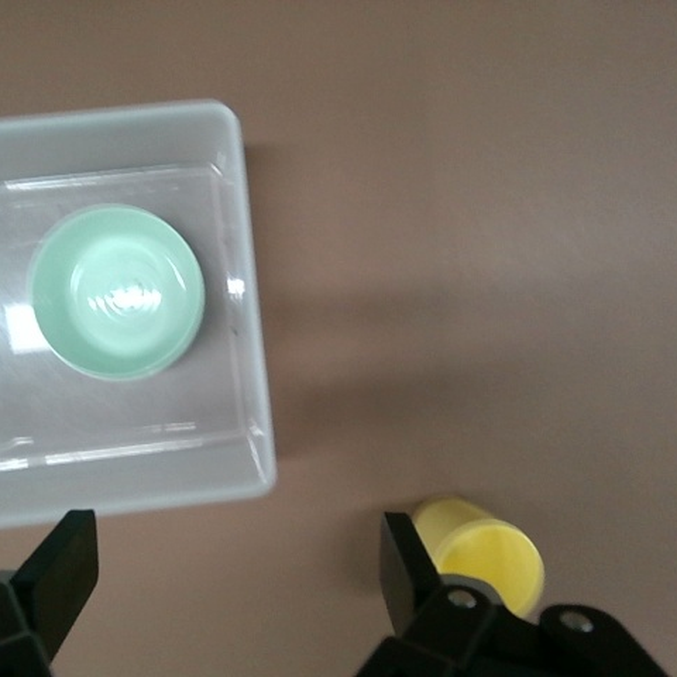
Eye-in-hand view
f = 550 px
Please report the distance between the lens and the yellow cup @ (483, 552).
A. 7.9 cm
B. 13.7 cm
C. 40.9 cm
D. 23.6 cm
C.
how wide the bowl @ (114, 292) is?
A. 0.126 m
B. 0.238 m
A.
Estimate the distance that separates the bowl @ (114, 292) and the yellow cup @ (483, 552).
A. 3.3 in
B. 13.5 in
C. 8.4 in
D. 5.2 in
B.
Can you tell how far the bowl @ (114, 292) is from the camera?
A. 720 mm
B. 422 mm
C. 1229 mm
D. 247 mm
B.
